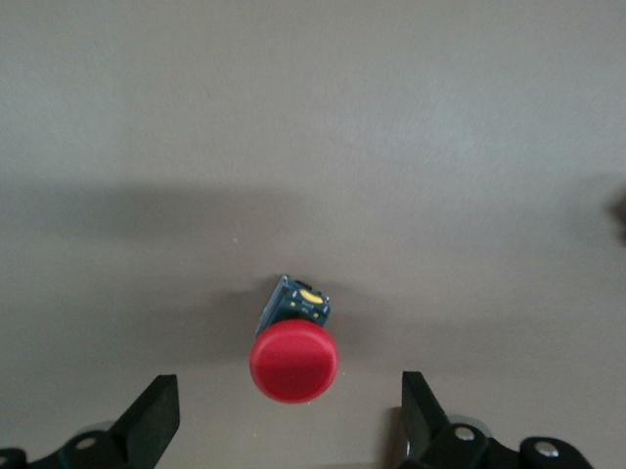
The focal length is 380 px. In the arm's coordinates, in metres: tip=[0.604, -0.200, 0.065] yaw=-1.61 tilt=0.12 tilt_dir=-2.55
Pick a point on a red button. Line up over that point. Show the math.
Red button: at (294, 357)
Where the gripper would land: (292, 381)
Offset right in the picture: about 0.002 m
Offset up in the picture: about 0.014 m
Picture right, in the arm's axes = (cos(yaw), sin(yaw)) = (cos(-1.61), sin(-1.61)) = (-0.039, -0.999)
Picture up, in the arm's axes = (-sin(yaw), cos(yaw)) = (0.999, -0.039)
Move = offset right * picture right + offset up * picture up = 0.002 * (-0.039, -0.999) + 0.014 * (0.999, -0.039) = (0.014, -0.003) m
Goal = tip + move = (0.604, -0.200) + (0.014, -0.003) = (0.618, -0.203) m
Distance to move = sqrt(0.014^2 + (-0.003)^2) = 0.014 m
Lined up already (within 0.02 m)? 0.014 < 0.02, so yes
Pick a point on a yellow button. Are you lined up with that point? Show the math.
Yellow button: at (307, 295)
Where the gripper would land: (292, 381)
Offset right in the picture: about 0.010 m
Offset up in the picture: about 0.026 m
Picture right, in the arm's axes = (cos(yaw), sin(yaw)) = (cos(-1.61), sin(-1.61)) = (-0.039, -0.999)
Picture up, in the arm's axes = (-sin(yaw), cos(yaw)) = (0.999, -0.039)
Move = offset right * picture right + offset up * picture up = 0.010 * (-0.039, -0.999) + 0.026 * (0.999, -0.039) = (0.026, -0.011) m
Goal = tip + move = (0.604, -0.200) + (0.026, -0.011) = (0.630, -0.211) m
Distance to move = sqrt(0.026^2 + (-0.011)^2) = 0.028 m
Lined up (within 0.02 m)? 0.028 >= 0.02, so no
